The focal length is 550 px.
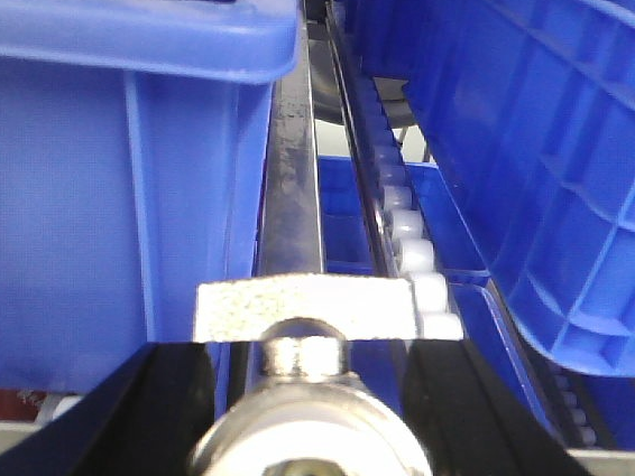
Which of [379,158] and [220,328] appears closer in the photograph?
[220,328]

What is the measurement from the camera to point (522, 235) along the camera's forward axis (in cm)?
31.3

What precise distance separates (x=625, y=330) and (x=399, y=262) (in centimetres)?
14.6

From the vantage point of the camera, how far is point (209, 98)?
156 millimetres

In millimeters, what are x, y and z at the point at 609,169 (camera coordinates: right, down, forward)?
(124, -29, 240)

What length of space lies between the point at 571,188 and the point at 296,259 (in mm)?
150

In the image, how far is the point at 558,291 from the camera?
0.917 feet

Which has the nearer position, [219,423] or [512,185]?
[219,423]

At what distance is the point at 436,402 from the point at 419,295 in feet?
0.855

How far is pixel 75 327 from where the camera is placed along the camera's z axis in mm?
219

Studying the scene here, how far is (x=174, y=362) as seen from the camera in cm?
10.0

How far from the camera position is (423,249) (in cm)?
36.6

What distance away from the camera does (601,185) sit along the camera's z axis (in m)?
0.246

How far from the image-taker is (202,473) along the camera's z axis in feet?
0.274

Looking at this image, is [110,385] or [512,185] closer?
[110,385]

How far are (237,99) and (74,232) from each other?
7.6 centimetres

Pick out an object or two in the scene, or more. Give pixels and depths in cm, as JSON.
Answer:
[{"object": "close metal valve", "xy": [306, 456], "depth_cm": 8.3}]

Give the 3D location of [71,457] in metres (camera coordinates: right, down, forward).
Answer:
(-0.031, 0.028, 0.071)
